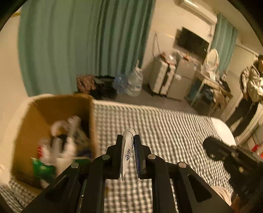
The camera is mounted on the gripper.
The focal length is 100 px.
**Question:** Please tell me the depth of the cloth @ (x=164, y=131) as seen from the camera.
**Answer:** About 16.0 in.

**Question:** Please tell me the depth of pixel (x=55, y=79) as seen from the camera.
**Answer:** About 26.5 in.

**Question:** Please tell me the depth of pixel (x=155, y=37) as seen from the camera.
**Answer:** About 53.0 in.

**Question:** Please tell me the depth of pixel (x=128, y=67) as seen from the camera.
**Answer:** About 70.7 in.

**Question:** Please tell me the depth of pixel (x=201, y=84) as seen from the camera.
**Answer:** About 59.5 in.

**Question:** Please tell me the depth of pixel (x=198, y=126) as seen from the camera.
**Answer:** About 17.8 in.

